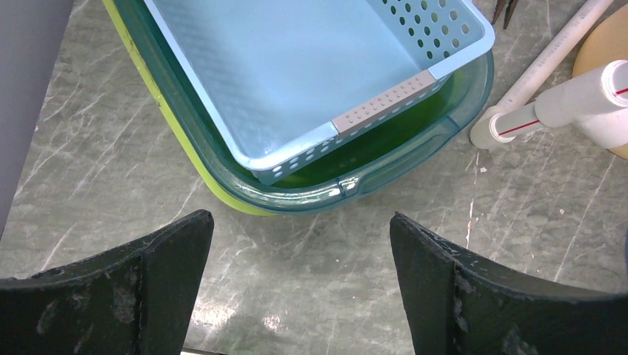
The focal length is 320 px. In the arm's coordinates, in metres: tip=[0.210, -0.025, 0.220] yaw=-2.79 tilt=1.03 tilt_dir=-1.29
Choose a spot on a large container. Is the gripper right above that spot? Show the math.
Large container: at (306, 69)
Where the gripper would land: (287, 221)
Gap right in the picture ≈ 0.013 m
Gap up in the picture ≈ 0.146 m
Picture right, in the arm's axes = (cos(yaw), sin(yaw)) = (cos(-2.79), sin(-2.79)) = (-0.939, -0.344)
Picture up, in the arm's axes = (-sin(yaw), cos(yaw)) = (0.344, -0.939)
Move = gap right × picture right + gap up × picture up = 0.013 × (-0.939, -0.344) + 0.146 × (0.344, -0.939) = (0.038, -0.142) m
Target = tip + move = (0.210, -0.025) + (0.038, -0.142) = (0.248, -0.167) m
Length of the move = √(0.038² + (-0.142)²) = 0.147 m
Lined up (within 0.02 m)? 0.147 ≥ 0.02, so no
